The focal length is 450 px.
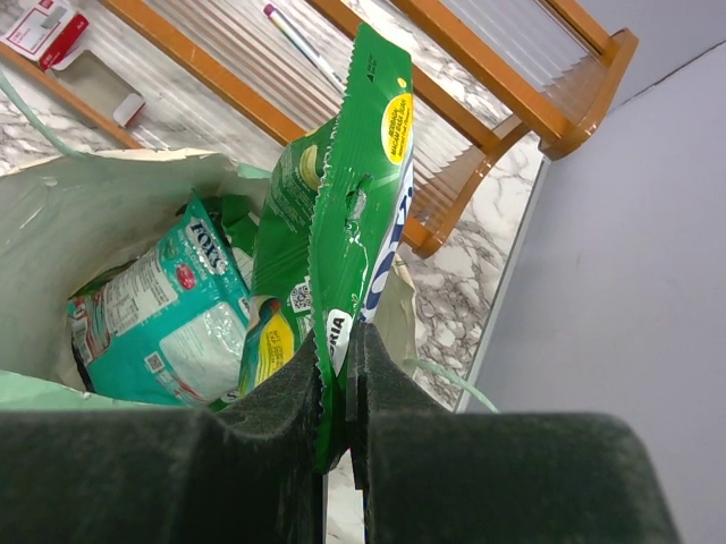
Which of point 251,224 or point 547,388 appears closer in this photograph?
point 251,224

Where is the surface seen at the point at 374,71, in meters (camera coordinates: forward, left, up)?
(0.141, -0.003, 0.064)

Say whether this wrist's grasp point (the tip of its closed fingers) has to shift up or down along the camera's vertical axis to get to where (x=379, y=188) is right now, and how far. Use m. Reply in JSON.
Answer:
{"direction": "up", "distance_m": 0.043}

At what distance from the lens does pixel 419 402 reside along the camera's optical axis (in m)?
0.080

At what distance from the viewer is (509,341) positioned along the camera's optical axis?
22.81 inches

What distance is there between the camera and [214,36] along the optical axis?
0.505m

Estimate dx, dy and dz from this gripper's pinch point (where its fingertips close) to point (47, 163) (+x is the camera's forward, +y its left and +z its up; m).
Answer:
(0.048, 0.136, 0.068)

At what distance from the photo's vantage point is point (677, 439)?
0.337m

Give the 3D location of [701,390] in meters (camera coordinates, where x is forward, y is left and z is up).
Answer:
(0.340, -0.259, -0.090)

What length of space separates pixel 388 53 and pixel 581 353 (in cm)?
41.8

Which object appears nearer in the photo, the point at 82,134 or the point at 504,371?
the point at 82,134

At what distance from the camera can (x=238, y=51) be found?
20.27 inches

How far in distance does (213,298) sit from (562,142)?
0.783 feet

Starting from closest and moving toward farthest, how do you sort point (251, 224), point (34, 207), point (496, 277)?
point (34, 207) → point (251, 224) → point (496, 277)

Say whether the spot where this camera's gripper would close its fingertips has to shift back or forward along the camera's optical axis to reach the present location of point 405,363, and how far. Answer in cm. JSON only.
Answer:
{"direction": "forward", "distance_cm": 11.7}

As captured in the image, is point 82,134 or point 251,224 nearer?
point 251,224

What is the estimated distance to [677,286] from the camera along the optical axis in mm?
406

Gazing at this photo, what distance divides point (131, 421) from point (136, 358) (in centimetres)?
31.1

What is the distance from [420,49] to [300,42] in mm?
308

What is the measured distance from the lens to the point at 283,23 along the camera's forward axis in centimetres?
35.8

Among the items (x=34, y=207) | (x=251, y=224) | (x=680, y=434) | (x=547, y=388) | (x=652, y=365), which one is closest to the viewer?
(x=34, y=207)

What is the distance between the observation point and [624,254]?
1.588 feet

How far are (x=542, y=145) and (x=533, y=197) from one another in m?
0.411

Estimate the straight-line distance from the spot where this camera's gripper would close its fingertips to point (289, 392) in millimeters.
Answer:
64

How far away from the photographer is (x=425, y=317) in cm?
53.6

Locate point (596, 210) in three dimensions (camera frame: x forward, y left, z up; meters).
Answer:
(0.563, -0.293, 0.081)

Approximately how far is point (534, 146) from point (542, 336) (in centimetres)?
29.6
